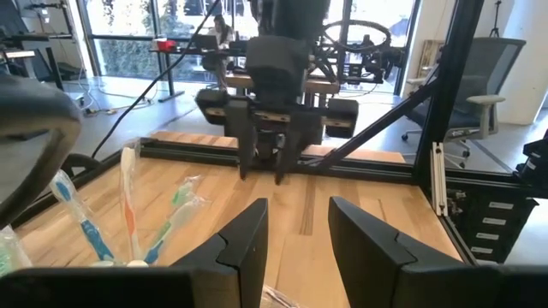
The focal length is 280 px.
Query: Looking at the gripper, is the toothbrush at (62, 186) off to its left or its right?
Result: Left
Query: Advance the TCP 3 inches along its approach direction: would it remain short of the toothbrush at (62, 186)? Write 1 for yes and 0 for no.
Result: 1
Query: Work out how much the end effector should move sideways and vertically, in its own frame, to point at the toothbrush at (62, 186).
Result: 7.9 inches left, 2.1 inches down
